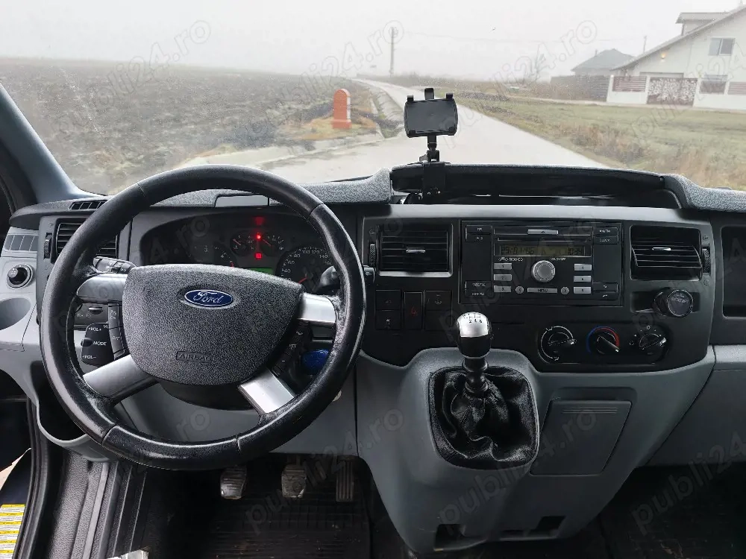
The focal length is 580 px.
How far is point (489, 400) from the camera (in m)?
0.672
